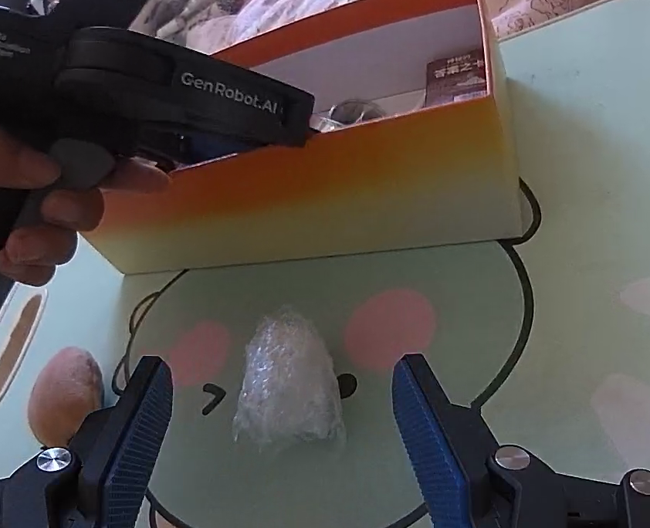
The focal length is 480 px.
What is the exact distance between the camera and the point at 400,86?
272mm

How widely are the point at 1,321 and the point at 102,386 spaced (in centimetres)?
20.4

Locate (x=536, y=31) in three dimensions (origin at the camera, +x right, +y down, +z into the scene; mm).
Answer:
(143, -150, 265)

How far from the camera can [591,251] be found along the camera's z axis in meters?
0.162

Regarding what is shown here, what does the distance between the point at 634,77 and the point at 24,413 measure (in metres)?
0.408

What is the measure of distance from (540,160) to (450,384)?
0.112 m

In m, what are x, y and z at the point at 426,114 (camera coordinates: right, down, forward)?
(0.033, -0.047, 0.143)

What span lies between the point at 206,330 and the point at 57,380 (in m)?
0.080

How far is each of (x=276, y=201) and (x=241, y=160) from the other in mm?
25

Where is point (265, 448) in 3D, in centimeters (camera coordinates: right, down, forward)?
(-2.2, 7.1, 17.1)

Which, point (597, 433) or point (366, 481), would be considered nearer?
point (597, 433)

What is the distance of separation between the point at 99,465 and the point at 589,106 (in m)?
0.248

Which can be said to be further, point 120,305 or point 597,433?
point 120,305

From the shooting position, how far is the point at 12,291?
35.7cm

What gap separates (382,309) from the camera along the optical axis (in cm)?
19.0

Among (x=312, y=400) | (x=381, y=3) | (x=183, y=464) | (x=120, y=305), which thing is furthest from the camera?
(x=120, y=305)

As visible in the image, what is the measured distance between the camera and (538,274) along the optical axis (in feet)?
0.549

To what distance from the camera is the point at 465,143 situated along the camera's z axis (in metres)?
0.149

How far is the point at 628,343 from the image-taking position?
135 mm

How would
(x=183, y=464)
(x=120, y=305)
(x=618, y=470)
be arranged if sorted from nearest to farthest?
1. (x=618, y=470)
2. (x=183, y=464)
3. (x=120, y=305)

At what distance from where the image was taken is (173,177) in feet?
0.647

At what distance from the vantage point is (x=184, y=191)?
0.203m
